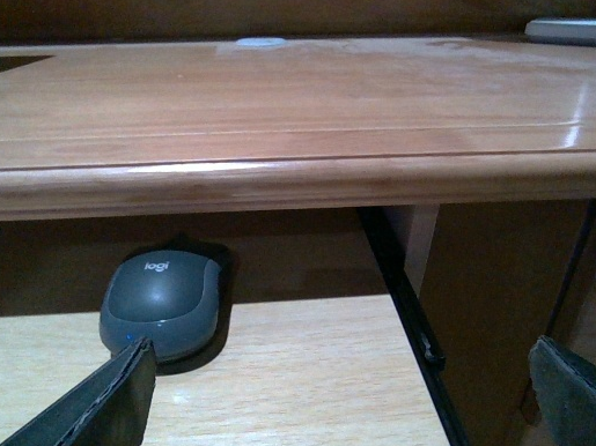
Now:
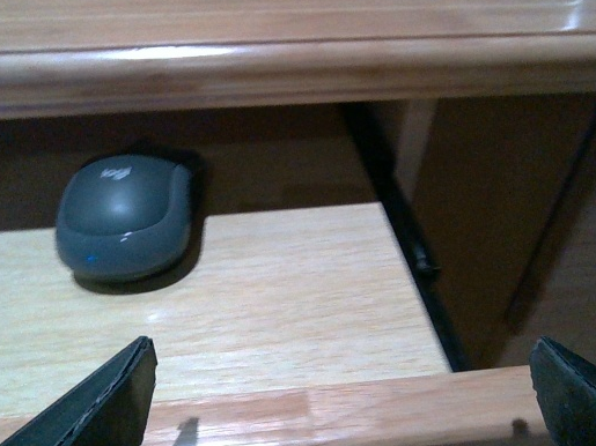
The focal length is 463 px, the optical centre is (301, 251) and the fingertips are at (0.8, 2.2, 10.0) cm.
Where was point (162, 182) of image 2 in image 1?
[195, 275]
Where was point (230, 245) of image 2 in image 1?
[254, 332]
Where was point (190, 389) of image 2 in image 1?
out of view
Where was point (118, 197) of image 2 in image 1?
[157, 287]
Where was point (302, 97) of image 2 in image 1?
[320, 203]
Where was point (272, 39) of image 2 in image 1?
[295, 156]
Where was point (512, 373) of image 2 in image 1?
out of view
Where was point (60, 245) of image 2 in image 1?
[102, 329]
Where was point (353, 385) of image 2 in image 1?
out of view
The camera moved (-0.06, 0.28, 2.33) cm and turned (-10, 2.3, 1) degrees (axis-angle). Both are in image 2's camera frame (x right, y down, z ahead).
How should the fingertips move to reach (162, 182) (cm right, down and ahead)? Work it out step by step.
Match in image 1: (195, 275)
Lens distortion: small
Corrected for the turn = (195, 275) rotated by (10, -2.3, -1) degrees = (174, 196)
Shift in y = 196 - 182 = 14 px
Pixels from centre = 196 - 251 = -55 px
Depth = (focal length * move down - pixels from centre * move ahead) / shift = (463 * 0.28 - (-55) * 2.33) / 14 = (129.64 - (-128.15)) / 14 = 257.79 / 14 = 18.4 cm
Right of the camera = (x - centre x) * depth / focal length = (162 - 301) * 18.4 / 463 = -5.5 cm
Down from the camera = (y - centre y) * depth / focal length = (182 - 251) * 18.4 / 463 = -2.7 cm
From the fingertips = (right, down, depth) - fingertips = (-5.5, -2.7, 18.4) - (0.8, 2.2, 10.0) = (-6.3, -4.9, 8.4) cm
Between the fingers? no
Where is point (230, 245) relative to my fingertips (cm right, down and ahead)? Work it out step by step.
Match in image 1: (254, 332)
Lens distortion: small
Corrected for the turn = (254, 332) rotated by (10, -2.3, -1) degrees = (237, 252)
Shift in x = 237 - 230 = 7 px, too small to triangulate
Estimated depth ≈ 21.3 cm
Right of the camera = (x - centre x) * depth / focal length = (230 - 301) * 21.3 / 463 = -3.3 cm
Down from the camera = (y - centre y) * depth / focal length = (245 - 251) * 21.3 / 463 = -0.3 cm
From the fingertips = (right, down, depth) - fingertips = (-3.3, -0.3, 21.3) - (0.8, 2.2, 10.0) = (-4.1, -2.5, 11.3) cm
Between the fingers? no
